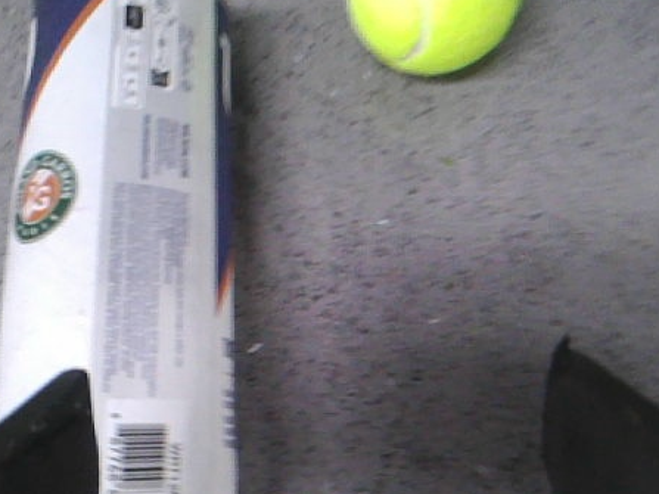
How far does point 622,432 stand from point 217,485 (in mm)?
155

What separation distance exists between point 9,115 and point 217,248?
140 mm

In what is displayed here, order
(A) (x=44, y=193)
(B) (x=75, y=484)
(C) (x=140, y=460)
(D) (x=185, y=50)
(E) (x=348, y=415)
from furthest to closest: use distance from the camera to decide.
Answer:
(E) (x=348, y=415) > (D) (x=185, y=50) > (A) (x=44, y=193) > (C) (x=140, y=460) > (B) (x=75, y=484)

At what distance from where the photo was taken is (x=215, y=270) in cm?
24.1

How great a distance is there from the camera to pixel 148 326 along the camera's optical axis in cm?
21.7

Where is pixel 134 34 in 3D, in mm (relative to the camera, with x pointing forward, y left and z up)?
(243, 66, 72)

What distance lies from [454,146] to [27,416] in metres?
0.233

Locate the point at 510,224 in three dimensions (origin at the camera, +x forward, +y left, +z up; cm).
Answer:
(29.0, -7.2, 0.9)

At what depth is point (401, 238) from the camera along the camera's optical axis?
29.1 cm

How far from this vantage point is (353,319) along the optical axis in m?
0.282

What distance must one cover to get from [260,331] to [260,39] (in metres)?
0.132

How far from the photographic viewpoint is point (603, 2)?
31.8 cm

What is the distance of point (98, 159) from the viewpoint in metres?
0.227

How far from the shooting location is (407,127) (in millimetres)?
305

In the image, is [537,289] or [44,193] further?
[537,289]

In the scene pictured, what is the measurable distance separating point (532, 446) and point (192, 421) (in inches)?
4.89

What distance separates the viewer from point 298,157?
304 mm

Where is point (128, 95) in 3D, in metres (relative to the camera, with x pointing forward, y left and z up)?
(0.235, 0.066, 0.050)

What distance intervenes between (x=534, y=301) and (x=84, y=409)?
20.7cm

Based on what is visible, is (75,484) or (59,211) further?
(59,211)

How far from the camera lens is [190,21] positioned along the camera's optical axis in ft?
0.840

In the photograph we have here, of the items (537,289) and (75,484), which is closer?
(75,484)

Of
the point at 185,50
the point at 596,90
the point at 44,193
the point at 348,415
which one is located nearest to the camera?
the point at 44,193
